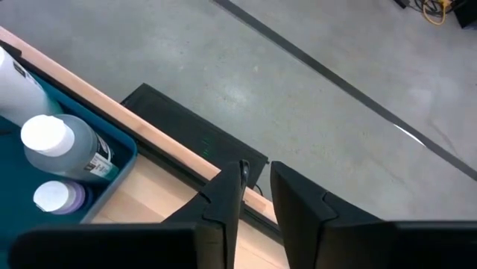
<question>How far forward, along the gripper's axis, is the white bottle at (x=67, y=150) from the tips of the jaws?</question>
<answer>approximately 2.9 inches</answer>
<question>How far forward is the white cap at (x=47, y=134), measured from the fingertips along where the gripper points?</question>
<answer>approximately 2.6 inches</answer>
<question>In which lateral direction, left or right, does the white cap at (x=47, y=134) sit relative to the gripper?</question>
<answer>left</answer>
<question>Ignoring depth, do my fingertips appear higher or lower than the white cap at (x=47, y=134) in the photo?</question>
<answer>lower</answer>
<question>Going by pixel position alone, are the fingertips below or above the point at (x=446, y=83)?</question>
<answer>below</answer>
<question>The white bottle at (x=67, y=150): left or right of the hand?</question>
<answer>left</answer>
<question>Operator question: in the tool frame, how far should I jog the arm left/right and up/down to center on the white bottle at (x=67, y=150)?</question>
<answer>left: 5.6 inches, down: 0.9 inches</answer>
